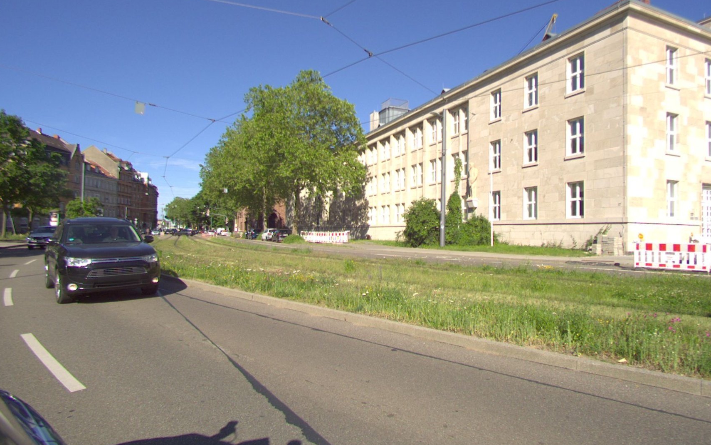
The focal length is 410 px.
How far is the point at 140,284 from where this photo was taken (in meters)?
9.38

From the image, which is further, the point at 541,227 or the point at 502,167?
the point at 502,167

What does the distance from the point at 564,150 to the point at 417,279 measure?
17.7m

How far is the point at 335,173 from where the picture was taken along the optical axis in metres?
40.0

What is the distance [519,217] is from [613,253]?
286 inches

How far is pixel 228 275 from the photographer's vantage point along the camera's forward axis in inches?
407

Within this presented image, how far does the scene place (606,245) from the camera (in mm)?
20341

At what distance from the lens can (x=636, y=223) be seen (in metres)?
20.2

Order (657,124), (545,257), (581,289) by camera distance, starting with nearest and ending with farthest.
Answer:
(581,289) < (545,257) < (657,124)

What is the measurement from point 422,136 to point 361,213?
1572 centimetres

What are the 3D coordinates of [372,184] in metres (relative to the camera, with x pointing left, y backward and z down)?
(-2.05, -48.39, -4.37)

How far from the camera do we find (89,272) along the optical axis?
8.39 metres

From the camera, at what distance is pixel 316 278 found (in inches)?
423

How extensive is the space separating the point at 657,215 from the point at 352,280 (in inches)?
743

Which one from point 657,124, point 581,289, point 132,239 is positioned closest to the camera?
point 581,289

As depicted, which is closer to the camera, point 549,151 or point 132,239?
point 132,239

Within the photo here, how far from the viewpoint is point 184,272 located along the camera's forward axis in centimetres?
1196

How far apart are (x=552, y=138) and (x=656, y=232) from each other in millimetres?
7355

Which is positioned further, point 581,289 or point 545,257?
point 545,257

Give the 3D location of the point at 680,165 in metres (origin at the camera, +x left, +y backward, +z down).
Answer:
(-17.33, -21.76, -2.96)

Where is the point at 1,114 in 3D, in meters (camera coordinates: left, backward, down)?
(32.59, -38.79, -9.68)

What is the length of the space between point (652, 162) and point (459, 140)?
47.6ft

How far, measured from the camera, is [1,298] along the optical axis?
8.95 meters
